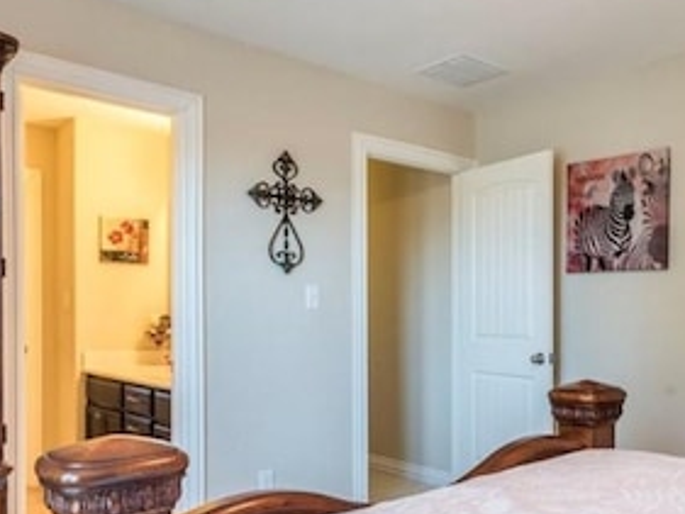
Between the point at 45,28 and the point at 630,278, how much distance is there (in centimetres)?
270

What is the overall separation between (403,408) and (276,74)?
236 centimetres

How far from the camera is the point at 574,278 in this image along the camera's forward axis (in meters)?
3.62

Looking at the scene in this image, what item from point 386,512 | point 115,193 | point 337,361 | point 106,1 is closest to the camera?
point 386,512

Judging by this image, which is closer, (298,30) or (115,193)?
(298,30)

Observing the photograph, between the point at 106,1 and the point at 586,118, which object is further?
the point at 586,118

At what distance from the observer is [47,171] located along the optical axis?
17.0 ft

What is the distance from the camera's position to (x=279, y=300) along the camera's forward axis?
3400 millimetres

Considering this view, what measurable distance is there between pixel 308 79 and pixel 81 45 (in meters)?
1.05

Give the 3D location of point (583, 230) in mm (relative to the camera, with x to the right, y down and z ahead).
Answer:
(1290, -141, 3571)

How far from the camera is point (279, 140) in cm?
348

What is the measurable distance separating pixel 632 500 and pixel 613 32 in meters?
2.39

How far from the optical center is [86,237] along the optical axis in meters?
4.90

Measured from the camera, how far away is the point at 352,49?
3.38m

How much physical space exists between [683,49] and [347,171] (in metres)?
1.73

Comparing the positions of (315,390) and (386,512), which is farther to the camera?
(315,390)

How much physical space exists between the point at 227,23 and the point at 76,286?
7.78ft

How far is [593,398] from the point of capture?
5.73ft

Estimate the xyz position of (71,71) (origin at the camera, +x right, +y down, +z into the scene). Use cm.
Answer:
(-96, -66, 289)

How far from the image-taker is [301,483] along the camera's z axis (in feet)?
11.1

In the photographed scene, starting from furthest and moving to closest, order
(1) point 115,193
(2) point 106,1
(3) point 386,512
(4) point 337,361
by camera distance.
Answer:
(1) point 115,193
(4) point 337,361
(2) point 106,1
(3) point 386,512

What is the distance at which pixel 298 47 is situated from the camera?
3407mm

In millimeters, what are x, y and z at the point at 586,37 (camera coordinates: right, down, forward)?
(1100, -970, 3079)
